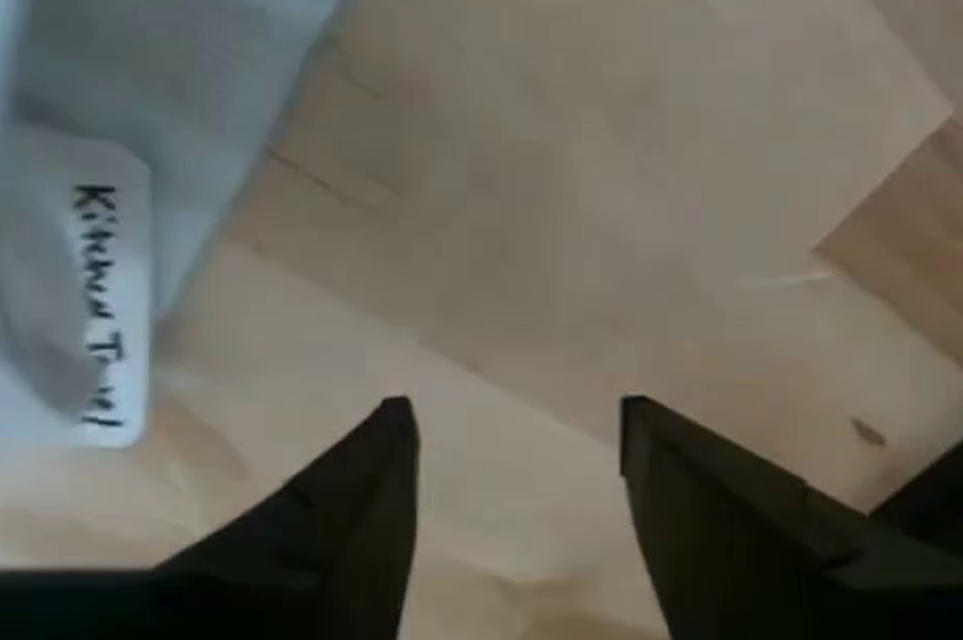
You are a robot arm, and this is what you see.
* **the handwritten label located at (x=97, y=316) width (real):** 0.9 in
